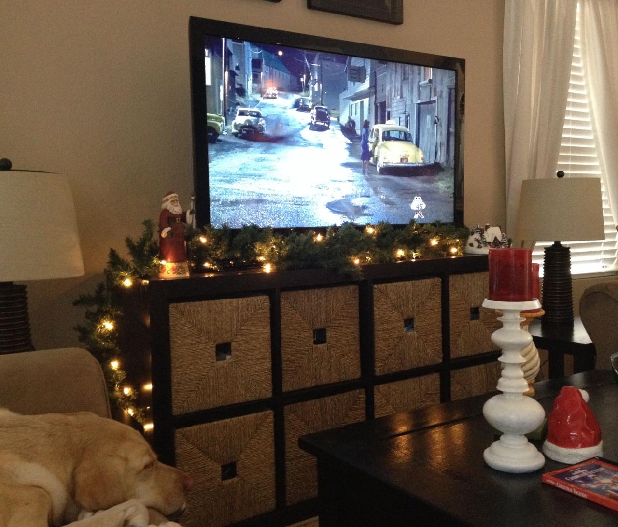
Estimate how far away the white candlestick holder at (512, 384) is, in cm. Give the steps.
Endpoints: (512, 301), (512, 473)
True span ≈ 32.9 cm
Span in the image = 473 − 301 = 172 px
Focal length ≈ 570 px
Distance from the camera = focal length × true span ÷ span in the image = 570 × 32.9 ÷ 172 = 109.0 cm
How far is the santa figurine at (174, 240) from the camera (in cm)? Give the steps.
Endpoints: (174, 192), (173, 278)
True span ≈ 27.5 cm
Span in the image = √((174 − 173)² + (278 − 192)²) = 86 px
Distance from the camera = focal length × true span ÷ span in the image = 570 × 27.5 ÷ 86 = 182.3 cm
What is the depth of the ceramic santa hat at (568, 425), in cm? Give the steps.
Endpoints: (571, 386), (571, 464)
True span ≈ 15.5 cm
Span in the image = 464 − 386 = 78 px
Distance from the camera = focal length × true span ÷ span in the image = 570 × 15.5 ÷ 78 = 113.3 cm
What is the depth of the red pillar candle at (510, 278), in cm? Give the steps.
Endpoints: (510, 248), (510, 301)
True span ≈ 9.9 cm
Span in the image = 301 − 248 = 53 px
Distance from the camera = focal length × true span ÷ span in the image = 570 × 9.9 ÷ 53 = 106.5 cm
